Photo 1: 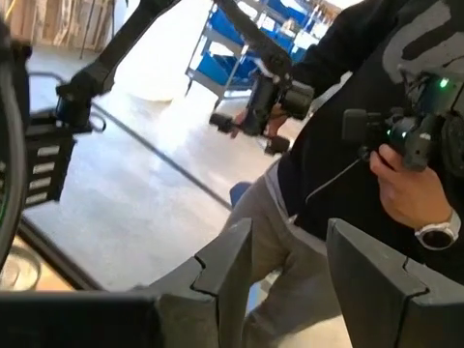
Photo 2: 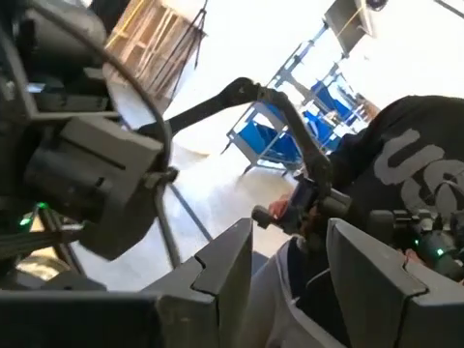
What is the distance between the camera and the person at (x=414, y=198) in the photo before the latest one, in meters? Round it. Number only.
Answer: 0.4
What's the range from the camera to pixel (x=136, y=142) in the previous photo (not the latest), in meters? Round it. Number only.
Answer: 2.6
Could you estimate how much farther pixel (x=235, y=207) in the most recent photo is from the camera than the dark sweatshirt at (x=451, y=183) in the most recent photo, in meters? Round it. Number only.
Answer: 2.8
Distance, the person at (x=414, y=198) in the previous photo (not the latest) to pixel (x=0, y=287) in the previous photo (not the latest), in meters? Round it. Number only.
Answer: 0.5
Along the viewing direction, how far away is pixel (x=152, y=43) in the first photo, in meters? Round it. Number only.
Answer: 3.3
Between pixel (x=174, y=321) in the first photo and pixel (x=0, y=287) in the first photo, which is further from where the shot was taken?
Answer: pixel (x=0, y=287) in the first photo
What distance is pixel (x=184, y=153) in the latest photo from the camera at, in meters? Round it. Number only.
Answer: 3.5
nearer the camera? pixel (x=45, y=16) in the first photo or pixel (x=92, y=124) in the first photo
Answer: pixel (x=92, y=124) in the first photo
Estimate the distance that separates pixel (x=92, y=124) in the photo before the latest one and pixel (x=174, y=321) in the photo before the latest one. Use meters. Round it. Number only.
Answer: 0.8
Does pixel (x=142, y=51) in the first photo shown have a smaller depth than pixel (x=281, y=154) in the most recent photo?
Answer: yes
